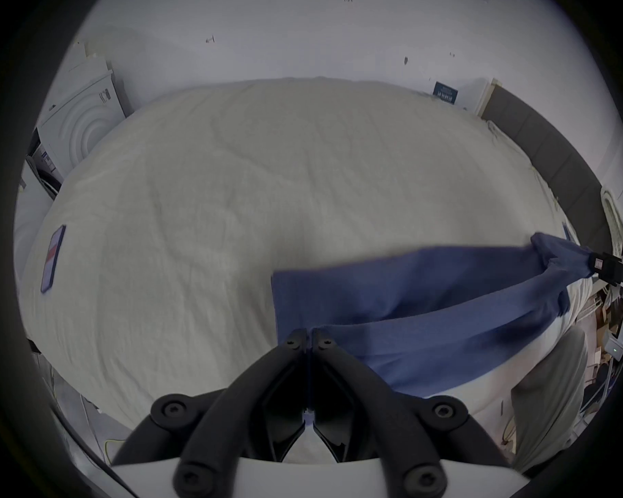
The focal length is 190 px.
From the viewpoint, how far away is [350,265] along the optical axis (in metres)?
0.196

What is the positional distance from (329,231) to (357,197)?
0.233 ft

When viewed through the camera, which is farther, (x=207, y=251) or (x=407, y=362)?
(x=207, y=251)

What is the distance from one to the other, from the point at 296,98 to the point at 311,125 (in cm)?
20.6

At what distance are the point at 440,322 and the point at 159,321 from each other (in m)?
0.270

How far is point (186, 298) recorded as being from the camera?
0.169 meters

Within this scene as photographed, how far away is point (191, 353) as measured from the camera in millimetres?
143

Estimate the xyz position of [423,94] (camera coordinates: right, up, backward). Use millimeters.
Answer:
(598, 823, -694)

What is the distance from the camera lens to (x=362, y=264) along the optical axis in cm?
19.6

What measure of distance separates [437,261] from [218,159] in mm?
355

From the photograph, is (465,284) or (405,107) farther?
(405,107)

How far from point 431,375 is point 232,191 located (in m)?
0.319

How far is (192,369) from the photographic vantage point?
136mm

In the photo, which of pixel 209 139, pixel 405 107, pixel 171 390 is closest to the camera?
pixel 171 390

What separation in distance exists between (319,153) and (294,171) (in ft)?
0.206

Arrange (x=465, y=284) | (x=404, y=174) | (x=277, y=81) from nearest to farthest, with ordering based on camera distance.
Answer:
(x=465, y=284) < (x=404, y=174) < (x=277, y=81)

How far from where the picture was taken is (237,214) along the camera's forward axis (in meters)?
0.224

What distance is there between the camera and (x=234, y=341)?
0.507ft

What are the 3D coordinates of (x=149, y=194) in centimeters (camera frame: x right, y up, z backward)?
(-26.4, 8.9, -23.6)

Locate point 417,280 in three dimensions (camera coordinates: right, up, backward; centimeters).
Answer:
(11.5, -3.4, -18.9)

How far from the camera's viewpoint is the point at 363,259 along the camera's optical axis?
0.668 feet

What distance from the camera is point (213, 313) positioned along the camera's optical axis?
16.5 centimetres

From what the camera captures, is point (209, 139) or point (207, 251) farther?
point (209, 139)
